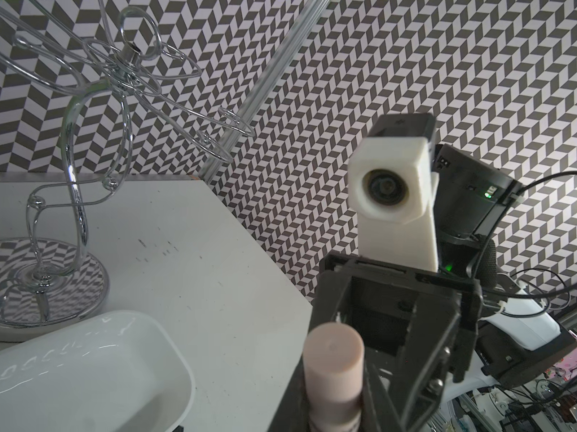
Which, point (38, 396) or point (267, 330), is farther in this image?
point (267, 330)

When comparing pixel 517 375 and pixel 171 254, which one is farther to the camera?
pixel 171 254

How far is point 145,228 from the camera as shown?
57.2 centimetres

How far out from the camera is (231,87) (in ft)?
2.316

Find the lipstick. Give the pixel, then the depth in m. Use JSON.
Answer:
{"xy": [333, 366], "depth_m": 0.067}

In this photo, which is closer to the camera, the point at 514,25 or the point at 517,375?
the point at 517,375

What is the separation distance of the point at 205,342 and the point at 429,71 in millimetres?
757

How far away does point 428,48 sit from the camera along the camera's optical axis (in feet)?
1.858

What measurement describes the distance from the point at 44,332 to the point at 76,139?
0.335 metres

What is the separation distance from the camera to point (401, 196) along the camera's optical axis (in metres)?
0.112

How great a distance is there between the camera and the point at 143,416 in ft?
1.116

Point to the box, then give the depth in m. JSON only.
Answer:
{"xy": [164, 359], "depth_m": 0.377}

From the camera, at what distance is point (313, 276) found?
77.8cm

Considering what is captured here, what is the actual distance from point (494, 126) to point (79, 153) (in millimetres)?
903

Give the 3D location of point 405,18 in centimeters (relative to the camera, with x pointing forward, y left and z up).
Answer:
(57.9, -28.5, 44.5)

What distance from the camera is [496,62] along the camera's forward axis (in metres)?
0.514

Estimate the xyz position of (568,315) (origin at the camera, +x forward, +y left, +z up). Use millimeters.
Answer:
(491, -694, -229)

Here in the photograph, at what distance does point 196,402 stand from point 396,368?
15.98 inches

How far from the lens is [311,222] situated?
75.6cm
